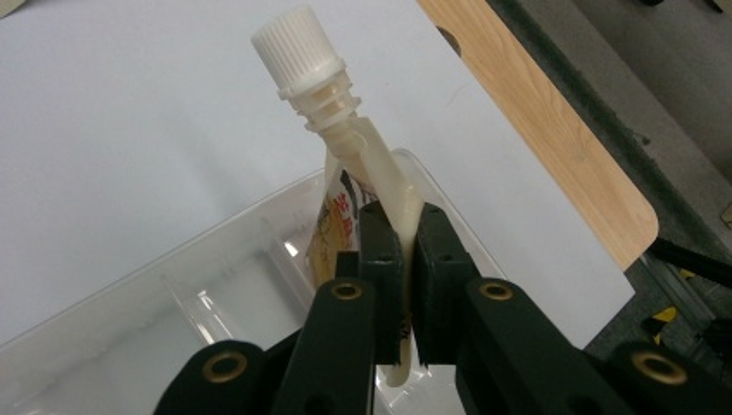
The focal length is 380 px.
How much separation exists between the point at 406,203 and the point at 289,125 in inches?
7.14

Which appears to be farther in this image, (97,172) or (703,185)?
(703,185)

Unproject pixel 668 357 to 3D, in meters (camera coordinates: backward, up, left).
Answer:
(-0.056, -0.023, -0.046)

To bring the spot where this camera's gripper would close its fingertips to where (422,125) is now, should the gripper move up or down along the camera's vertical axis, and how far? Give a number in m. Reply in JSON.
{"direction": "up", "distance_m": 0.068}

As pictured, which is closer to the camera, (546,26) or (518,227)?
(518,227)

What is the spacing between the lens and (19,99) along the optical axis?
0.223 meters

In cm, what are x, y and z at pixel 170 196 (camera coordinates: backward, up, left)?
(-22.6, 0.6, 11.8)

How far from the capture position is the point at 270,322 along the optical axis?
21.7cm

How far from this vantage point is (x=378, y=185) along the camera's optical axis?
0.097m

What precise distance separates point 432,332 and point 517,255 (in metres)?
0.212

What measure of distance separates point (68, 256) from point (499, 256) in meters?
0.265

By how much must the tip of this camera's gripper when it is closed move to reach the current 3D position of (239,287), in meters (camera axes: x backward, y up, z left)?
(-0.106, -0.041, 0.082)

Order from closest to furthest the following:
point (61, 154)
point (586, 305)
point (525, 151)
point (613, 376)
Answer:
point (613, 376) < point (61, 154) < point (586, 305) < point (525, 151)

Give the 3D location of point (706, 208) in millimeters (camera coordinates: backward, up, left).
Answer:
(-1159, -4, -1064)

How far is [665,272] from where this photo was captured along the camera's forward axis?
1030 millimetres

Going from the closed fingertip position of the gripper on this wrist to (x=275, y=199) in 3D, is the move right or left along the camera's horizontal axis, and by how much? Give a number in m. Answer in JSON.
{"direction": "left", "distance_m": 0.054}

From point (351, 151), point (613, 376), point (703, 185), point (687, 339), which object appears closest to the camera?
point (613, 376)

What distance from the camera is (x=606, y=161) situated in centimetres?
34.0

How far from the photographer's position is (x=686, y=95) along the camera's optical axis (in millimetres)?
1289

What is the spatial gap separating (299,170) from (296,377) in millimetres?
206

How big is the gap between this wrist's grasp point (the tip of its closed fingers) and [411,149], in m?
0.169

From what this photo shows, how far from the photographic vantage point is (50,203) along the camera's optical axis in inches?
8.27

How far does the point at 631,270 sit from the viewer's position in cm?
103.6

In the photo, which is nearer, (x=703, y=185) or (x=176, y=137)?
(x=176, y=137)

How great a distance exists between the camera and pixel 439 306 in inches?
3.07

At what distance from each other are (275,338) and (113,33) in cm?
22.6

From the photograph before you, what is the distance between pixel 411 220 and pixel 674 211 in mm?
1387
